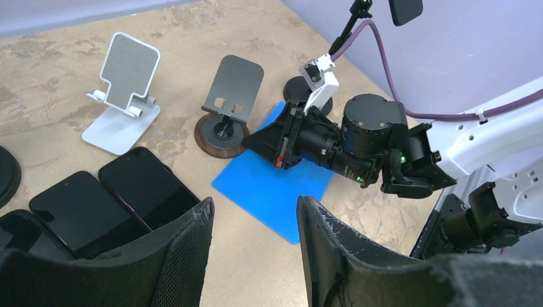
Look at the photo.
**If the gripper had to move its fingertip point to the black glossy smartphone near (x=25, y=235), what x, y, z displacement in mm along the camera axes (x right, y down, z forward) would that be?**
-269, 62, 153

